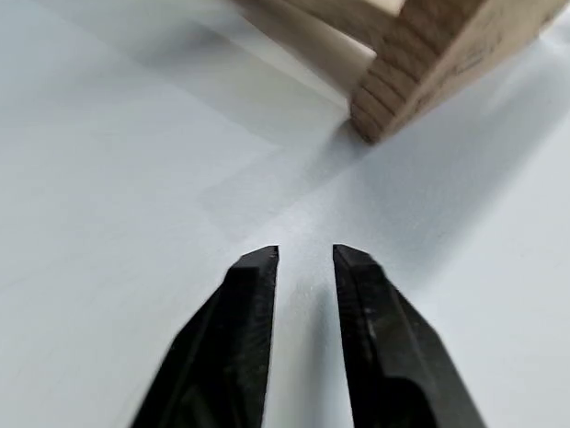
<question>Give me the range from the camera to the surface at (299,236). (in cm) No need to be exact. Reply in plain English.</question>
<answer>The surface at (299,236) lies at roughly 12 centimeters from the camera.</answer>
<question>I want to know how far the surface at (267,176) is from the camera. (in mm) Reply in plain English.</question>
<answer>Relative to the camera, the surface at (267,176) sits at a depth of 139 millimeters.</answer>
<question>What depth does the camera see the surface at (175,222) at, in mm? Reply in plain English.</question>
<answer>In this image, the depth of the surface at (175,222) is roughly 122 millimeters.</answer>
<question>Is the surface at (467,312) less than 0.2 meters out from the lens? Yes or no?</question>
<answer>Yes</answer>
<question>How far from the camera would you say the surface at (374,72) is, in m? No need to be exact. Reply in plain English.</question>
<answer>From the lens, the surface at (374,72) is about 0.14 meters away.</answer>
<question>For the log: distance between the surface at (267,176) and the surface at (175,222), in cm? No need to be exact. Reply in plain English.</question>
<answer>As the crow flies, the surface at (267,176) to the surface at (175,222) is 5 centimeters.</answer>
